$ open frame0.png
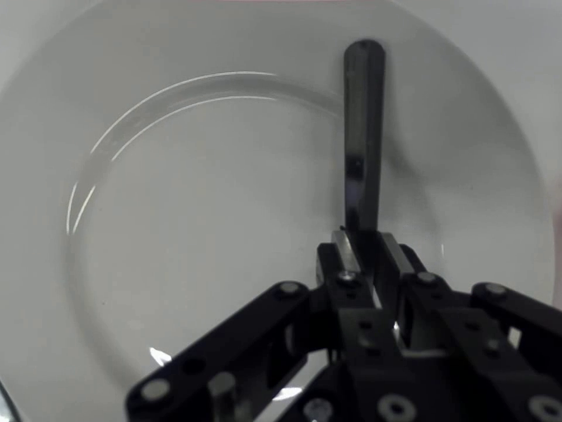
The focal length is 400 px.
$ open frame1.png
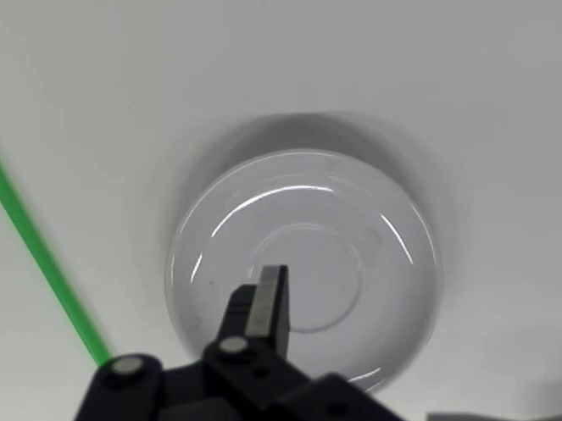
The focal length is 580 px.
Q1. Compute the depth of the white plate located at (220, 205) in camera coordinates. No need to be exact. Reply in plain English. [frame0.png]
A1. 193 millimetres, roughly.

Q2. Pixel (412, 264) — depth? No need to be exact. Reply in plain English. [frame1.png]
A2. Its depth is about 313 millimetres.

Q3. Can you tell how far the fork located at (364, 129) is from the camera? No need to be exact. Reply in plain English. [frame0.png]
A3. The fork located at (364, 129) sits about 167 millimetres away.

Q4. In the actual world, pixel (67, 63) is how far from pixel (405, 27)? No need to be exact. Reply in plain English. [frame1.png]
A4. Straight line: 172 millimetres.

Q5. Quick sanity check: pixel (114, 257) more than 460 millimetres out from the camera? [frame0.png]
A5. nope

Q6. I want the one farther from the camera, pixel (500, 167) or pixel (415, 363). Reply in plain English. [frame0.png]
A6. Pixel (500, 167) is farther.

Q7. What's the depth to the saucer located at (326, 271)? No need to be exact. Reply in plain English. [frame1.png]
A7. Depth: 317 millimetres.

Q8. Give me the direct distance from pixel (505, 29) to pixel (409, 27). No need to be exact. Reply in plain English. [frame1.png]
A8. ~49 millimetres

